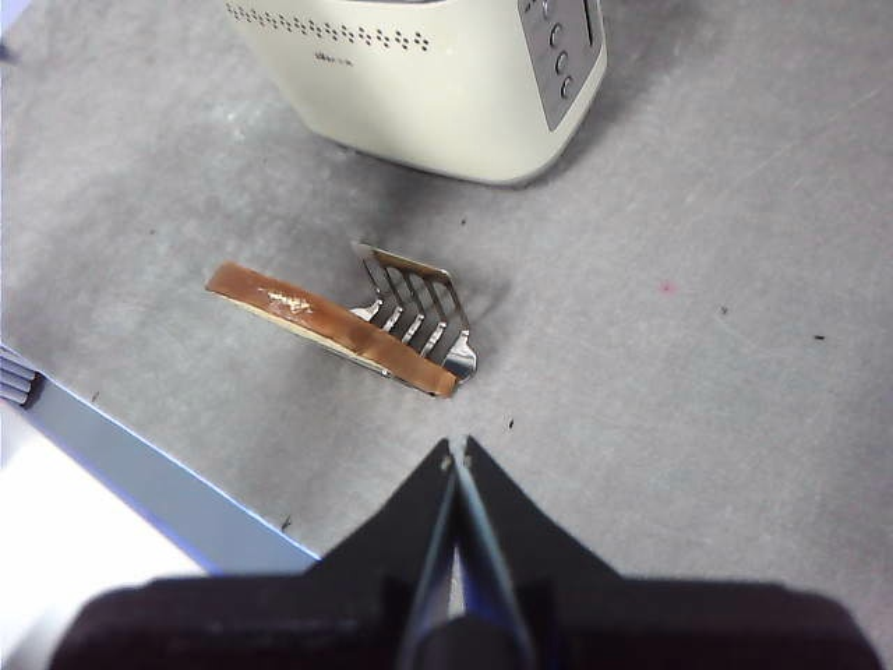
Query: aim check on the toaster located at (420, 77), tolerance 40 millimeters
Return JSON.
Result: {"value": false}
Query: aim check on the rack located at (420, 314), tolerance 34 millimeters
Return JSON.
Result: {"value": false}
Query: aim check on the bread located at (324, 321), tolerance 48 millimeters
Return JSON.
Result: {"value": false}
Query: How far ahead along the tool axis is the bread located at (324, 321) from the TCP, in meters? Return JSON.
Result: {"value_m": 0.181}
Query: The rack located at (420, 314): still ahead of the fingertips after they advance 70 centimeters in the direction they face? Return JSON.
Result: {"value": false}
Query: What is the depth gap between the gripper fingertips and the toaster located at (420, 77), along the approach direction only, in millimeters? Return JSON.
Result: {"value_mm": 303}
